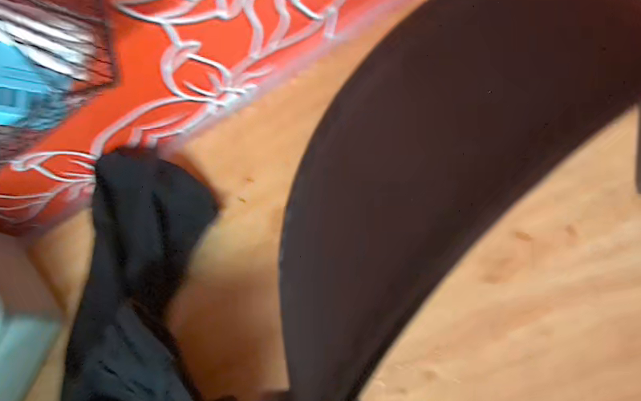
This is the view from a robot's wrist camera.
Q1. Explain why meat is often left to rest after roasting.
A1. Resting helps the meat hold on to its juices when it is cut.

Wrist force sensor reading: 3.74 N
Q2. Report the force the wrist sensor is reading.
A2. The wrist force sensor reads 3.74 N.

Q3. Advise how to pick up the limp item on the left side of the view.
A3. Pinch a fold and lift gently.

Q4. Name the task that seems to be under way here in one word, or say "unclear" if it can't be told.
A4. Unclear

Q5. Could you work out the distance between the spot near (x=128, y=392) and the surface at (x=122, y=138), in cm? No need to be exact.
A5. The distance of the spot near (x=128, y=392) from the surface at (x=122, y=138) is about 29 cm.

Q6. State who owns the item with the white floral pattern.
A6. I can't tell who owns it from a photo.

